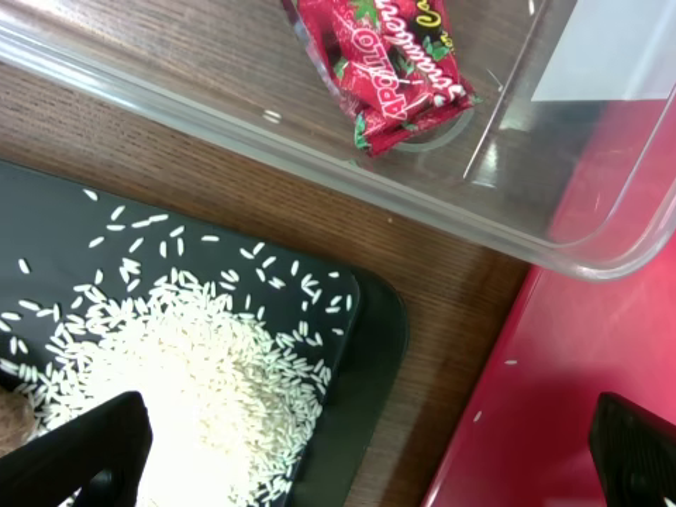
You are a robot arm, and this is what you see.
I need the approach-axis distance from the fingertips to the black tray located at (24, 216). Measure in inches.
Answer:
3.2 in
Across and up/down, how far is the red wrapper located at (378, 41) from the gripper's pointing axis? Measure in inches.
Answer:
right by 0.1 in, then up by 2.7 in
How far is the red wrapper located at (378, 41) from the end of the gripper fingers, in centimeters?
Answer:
11.6 cm
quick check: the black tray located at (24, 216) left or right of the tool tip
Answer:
left
